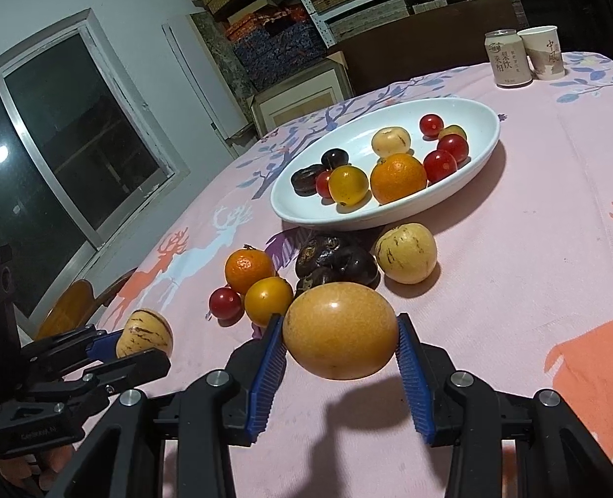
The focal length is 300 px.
Query: How long would a straight line from the smooth yellow-orange melon at column 339, row 330 to the spot at column 467, row 159 be? Answer in centimeters. Just the number.
Result: 23.1
Query: Which object lies further away from the lens, the spot at column 99, row 122 or the smooth yellow-orange melon at column 339, row 330?
Result: spot at column 99, row 122
Query: Does the camera see the spot at column 171, row 274 at a greater distance than the spot at column 456, row 277? Reply YES or NO.
Result: YES
Query: Please identify which of the spot at column 324, row 106 and the spot at column 467, row 159 is nearest the camera.
Result: spot at column 467, row 159
Query: Distance between the spot at column 590, row 333 and the spot at column 171, row 274 please
Answer in centimeters. Just the number.
Result: 44.9
Query: Is the spot at column 590, row 333 more distant from the camera than 5 cm? Reply YES or NO.
Result: YES
Query: What depth does the camera see the spot at column 189, row 333 at? Answer in centimeters. Just the number.
Result: 27.9
